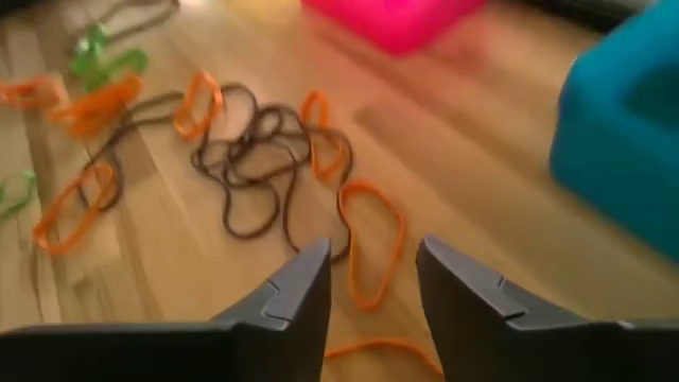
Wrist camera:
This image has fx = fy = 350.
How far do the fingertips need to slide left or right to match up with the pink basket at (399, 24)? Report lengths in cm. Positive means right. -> 3.0
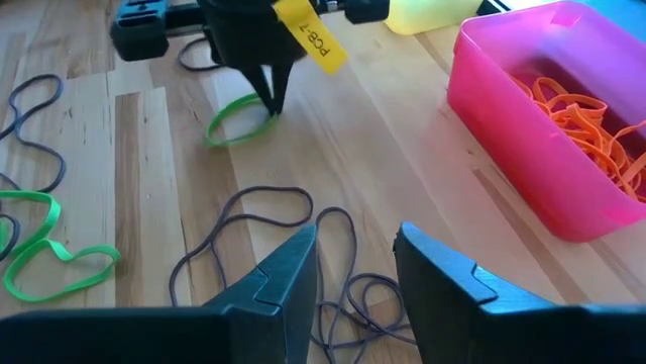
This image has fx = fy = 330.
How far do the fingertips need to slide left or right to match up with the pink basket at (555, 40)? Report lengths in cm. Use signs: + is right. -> 19.8
